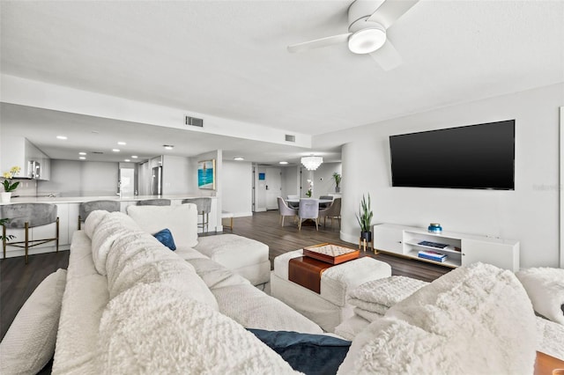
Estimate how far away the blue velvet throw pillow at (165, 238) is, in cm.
239.6
